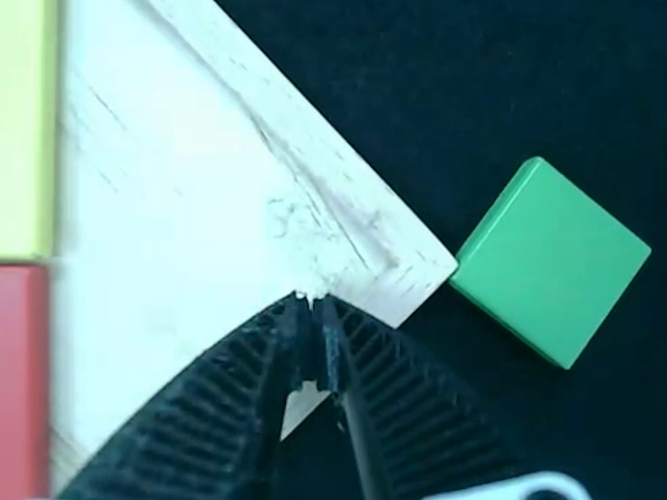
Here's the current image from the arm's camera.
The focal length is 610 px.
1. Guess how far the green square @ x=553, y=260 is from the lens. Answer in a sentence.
In this image, the depth of the green square @ x=553, y=260 is roughly 0.142 m.
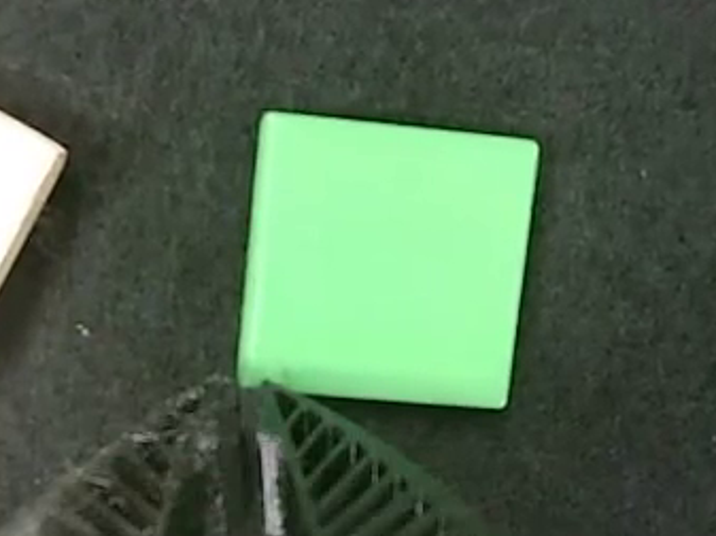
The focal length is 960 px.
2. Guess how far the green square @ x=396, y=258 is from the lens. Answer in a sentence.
In this image, the depth of the green square @ x=396, y=258 is roughly 0.126 m.
